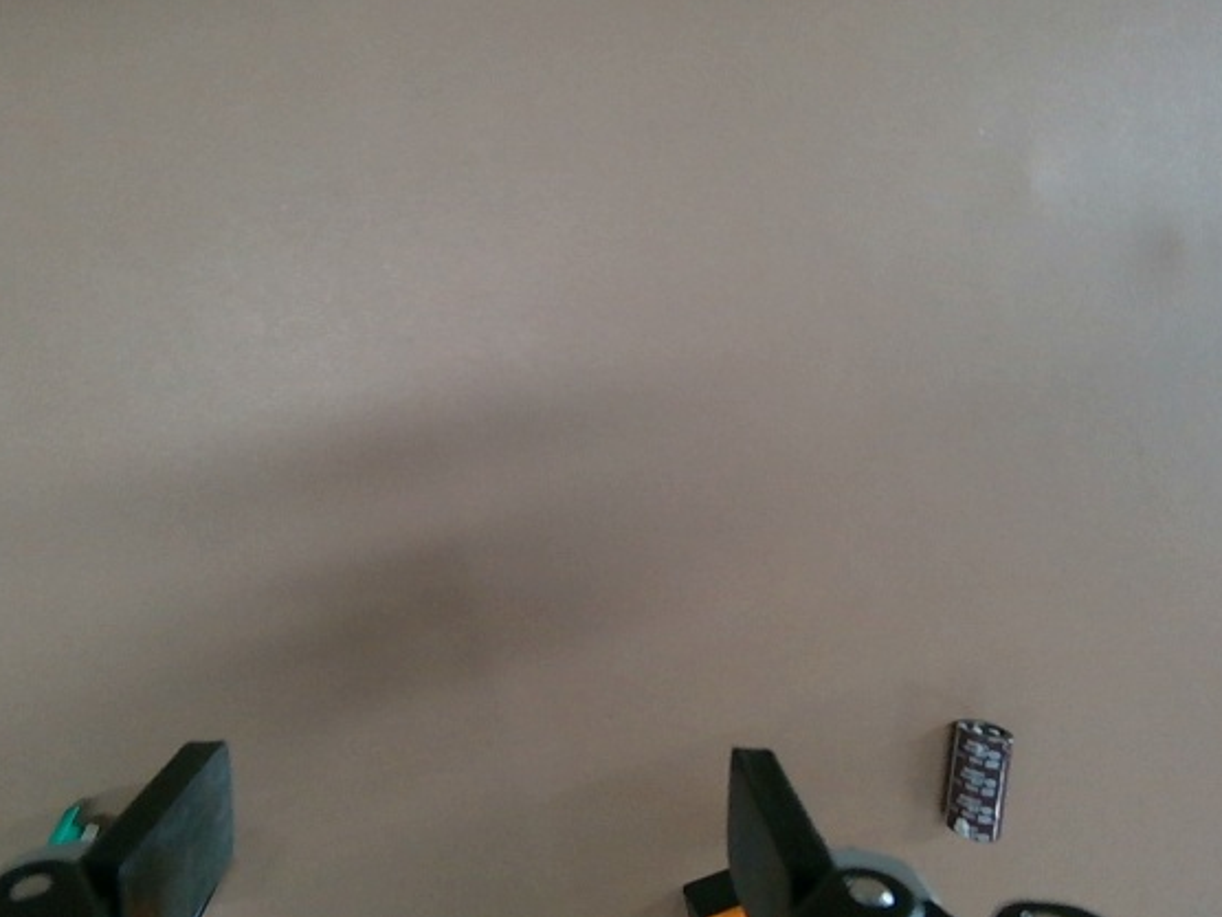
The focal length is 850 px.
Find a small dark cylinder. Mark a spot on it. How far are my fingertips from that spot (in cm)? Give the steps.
Where the fingertips would meet: at (487, 770), depth ≈ 16.4 cm
Small dark cylinder: at (976, 779), depth ≈ 48.3 cm
Ahead = object depth − fingertip depth = 48.3 − 16.4 = 31.9 cm
Right of the fingertips ≈ 25.9 cm
Down from the fingertips ≈ 12.3 cm
Total distance = √(ahead² + right² + down²) = √(31.9² + 25.9² + 12.3²) = 42.9 cm
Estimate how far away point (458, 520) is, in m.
0.430
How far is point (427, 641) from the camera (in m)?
0.433
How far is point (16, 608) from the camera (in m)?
0.394
